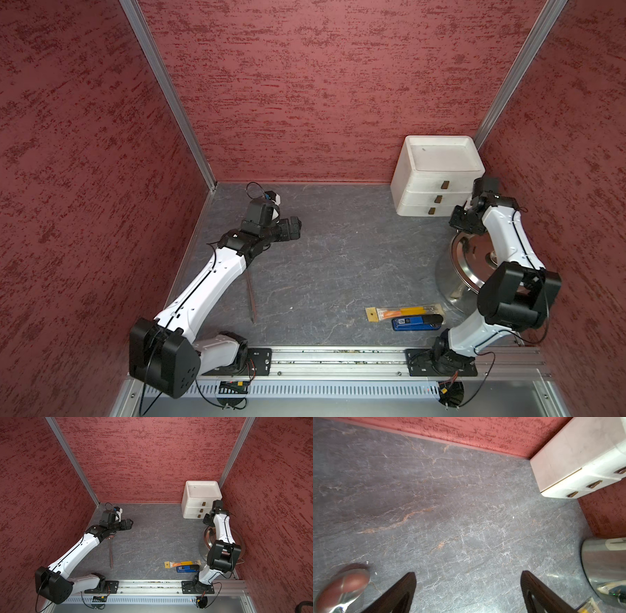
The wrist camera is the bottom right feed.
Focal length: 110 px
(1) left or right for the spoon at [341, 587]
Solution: left
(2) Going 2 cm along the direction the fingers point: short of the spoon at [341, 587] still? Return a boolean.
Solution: true
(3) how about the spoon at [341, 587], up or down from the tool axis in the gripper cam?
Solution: down
